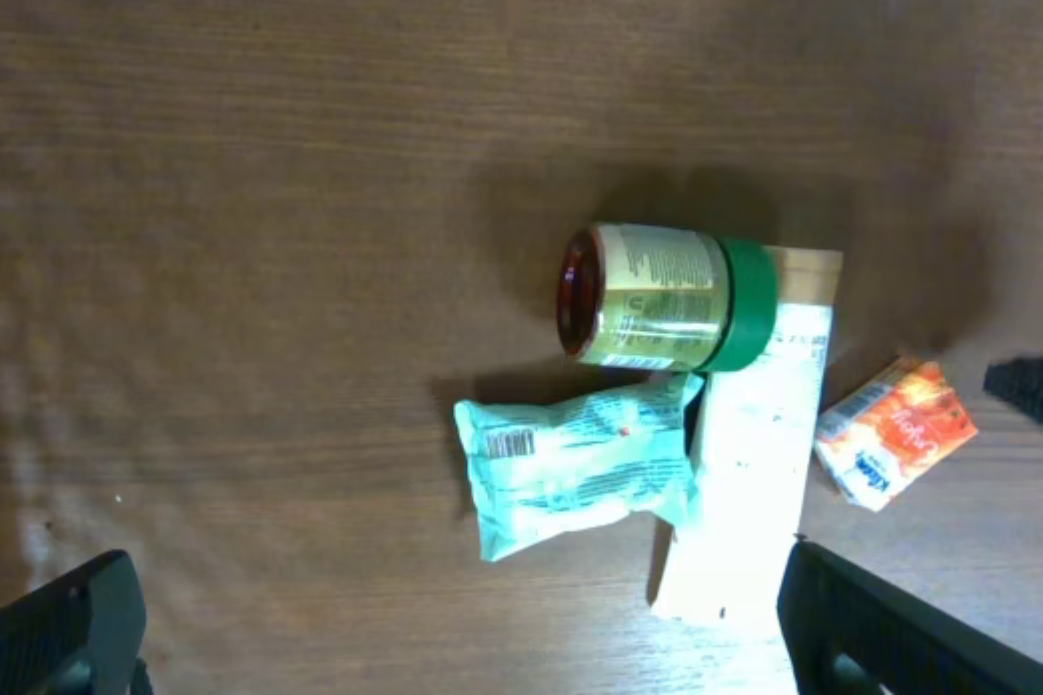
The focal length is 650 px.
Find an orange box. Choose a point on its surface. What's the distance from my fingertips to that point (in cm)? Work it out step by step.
Where the fingertips would meet: pixel (459, 586), depth: about 9.5 cm
Orange box: pixel (898, 430), depth: about 34.5 cm
Ahead = object depth - fingertip depth = 34.5 - 9.5 = 25.0 cm
Right of the fingertips: about 23.3 cm
Down from the fingertips: about 0.6 cm
Total distance = sqrt(ahead^2 + right^2 + down^2) = sqrt(25.0^2 + 23.3^2 + 0.6^2) = 34.2 cm
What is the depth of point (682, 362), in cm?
30.1
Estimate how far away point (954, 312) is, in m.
0.372
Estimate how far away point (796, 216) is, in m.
0.354
